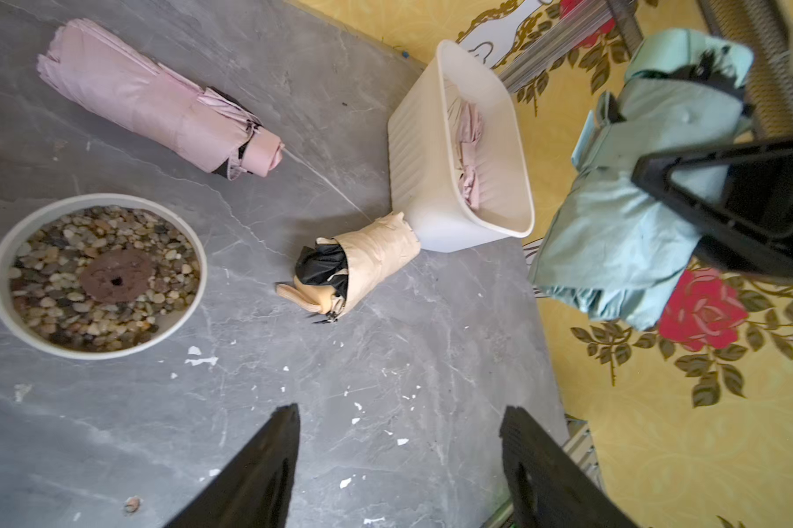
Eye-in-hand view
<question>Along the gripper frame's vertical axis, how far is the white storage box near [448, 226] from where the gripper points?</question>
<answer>43mm down</answer>
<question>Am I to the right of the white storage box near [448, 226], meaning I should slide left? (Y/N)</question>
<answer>N</answer>
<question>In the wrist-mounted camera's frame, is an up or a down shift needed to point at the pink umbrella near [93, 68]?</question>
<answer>up</answer>
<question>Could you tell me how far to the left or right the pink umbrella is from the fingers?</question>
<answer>230mm to the left</answer>
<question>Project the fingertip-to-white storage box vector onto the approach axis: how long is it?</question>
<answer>271mm</answer>
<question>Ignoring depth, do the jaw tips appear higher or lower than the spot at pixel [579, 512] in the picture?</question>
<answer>higher</answer>
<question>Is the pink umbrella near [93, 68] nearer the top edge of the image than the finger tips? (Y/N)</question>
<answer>Y</answer>
